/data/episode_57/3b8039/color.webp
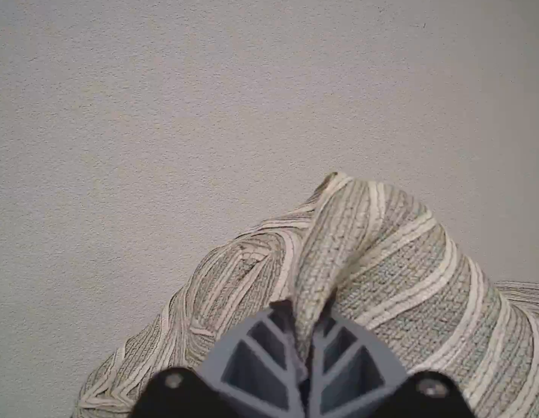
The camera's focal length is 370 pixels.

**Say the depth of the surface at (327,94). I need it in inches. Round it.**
About 23 inches.

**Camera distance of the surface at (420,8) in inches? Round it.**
I'd estimate 25 inches.

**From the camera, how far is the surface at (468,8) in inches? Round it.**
It's roughly 26 inches from the lens.

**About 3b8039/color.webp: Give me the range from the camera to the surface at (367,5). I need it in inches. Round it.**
It's about 23 inches away.

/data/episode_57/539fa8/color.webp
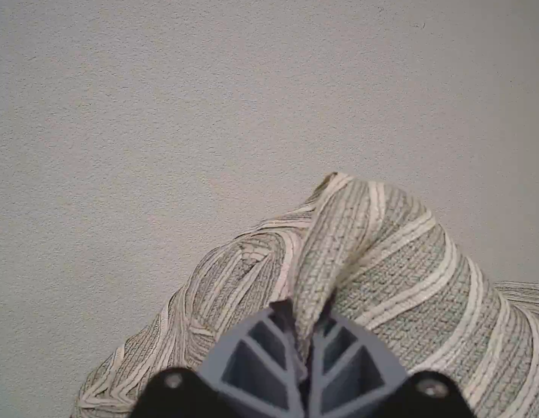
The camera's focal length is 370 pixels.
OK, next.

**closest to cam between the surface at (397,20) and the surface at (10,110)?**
It looks like the surface at (10,110) is nearer.

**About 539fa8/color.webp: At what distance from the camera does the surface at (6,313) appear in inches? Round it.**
About 18 inches from the camera.

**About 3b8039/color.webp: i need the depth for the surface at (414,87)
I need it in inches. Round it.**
Its depth is about 24 inches.

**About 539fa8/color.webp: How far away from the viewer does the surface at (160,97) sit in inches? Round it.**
Around 20 inches.

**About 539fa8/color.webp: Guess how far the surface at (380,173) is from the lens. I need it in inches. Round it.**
Its depth is about 24 inches.

